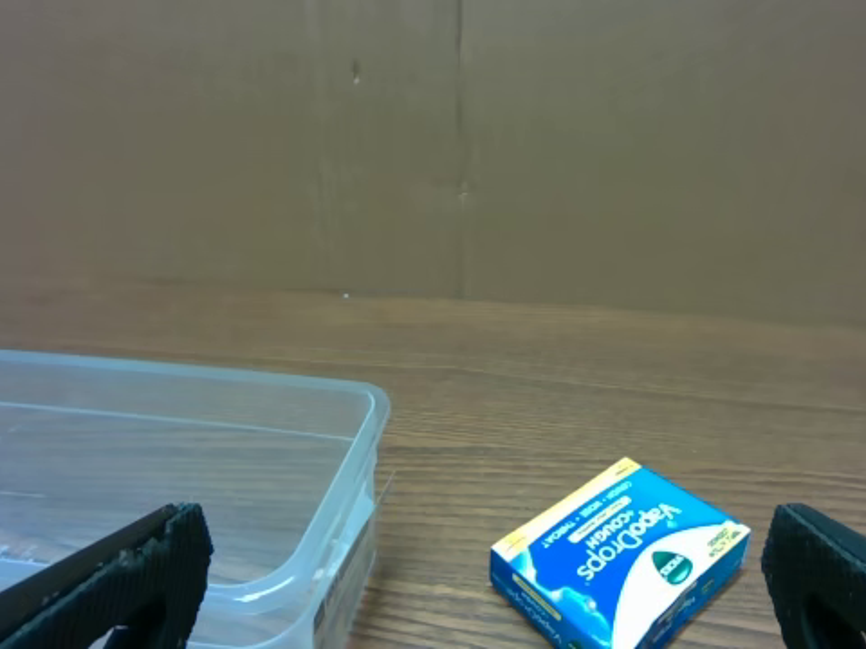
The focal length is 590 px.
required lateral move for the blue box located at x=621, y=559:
right
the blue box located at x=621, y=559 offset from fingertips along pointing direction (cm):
13.8
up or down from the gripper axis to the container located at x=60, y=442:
down
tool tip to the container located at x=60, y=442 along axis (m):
0.210
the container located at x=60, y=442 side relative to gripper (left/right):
left
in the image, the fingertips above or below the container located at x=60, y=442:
below
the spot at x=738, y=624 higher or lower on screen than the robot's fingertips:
lower
